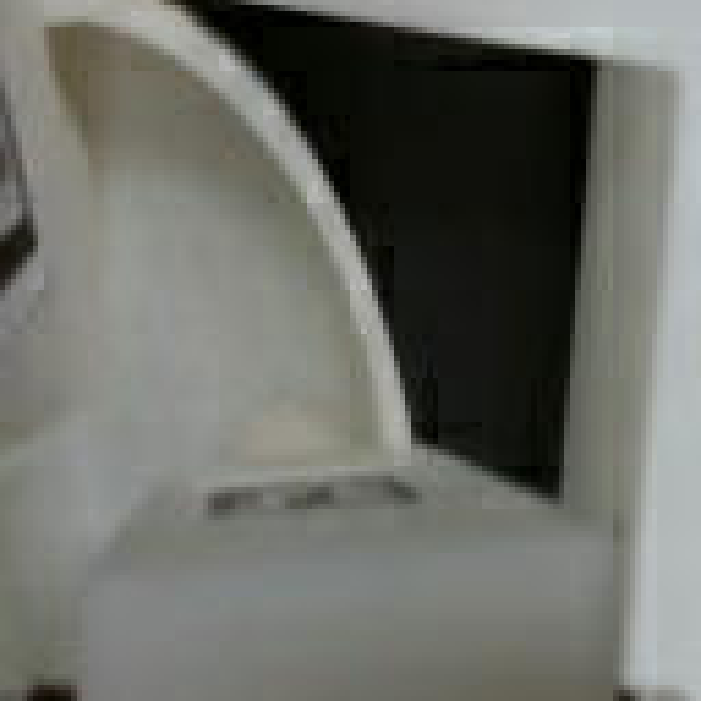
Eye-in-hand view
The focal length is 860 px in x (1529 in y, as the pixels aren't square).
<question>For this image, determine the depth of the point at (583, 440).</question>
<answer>I'd estimate 5.7 in.</answer>
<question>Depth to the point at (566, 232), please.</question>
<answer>The point at (566, 232) sits about 5.9 in away.</answer>
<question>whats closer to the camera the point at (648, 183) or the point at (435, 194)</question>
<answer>That's the point at (648, 183).</answer>
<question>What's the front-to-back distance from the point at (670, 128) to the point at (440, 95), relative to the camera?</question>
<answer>About 0.9 in.</answer>
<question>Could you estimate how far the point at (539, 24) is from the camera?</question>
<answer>Maybe 4.6 in.</answer>
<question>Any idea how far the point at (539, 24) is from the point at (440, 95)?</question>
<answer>They're about 1.2 in apart.</answer>
